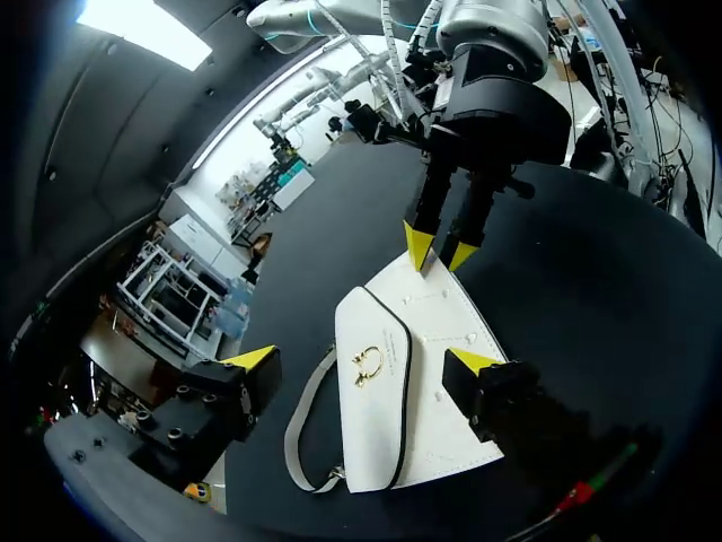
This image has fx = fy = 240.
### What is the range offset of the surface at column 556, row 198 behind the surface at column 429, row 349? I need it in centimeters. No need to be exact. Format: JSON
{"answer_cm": 4}

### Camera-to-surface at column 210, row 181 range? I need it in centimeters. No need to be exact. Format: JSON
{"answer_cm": 475}

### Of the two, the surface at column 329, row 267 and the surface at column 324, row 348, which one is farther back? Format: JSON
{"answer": "surface at column 329, row 267"}

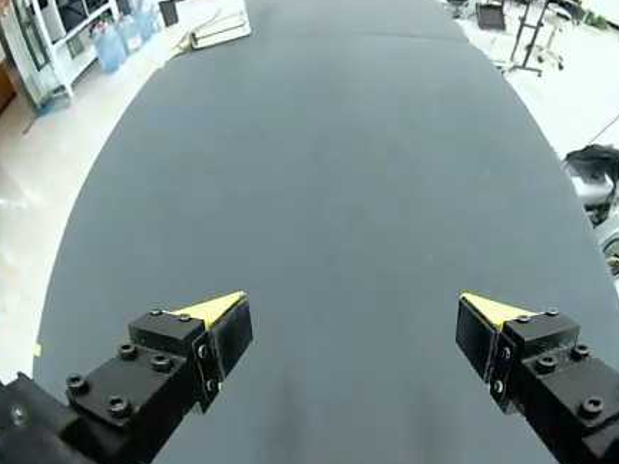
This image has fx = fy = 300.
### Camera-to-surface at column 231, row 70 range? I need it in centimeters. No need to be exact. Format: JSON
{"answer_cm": 48}

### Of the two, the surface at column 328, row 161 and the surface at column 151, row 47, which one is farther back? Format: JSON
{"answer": "surface at column 151, row 47"}

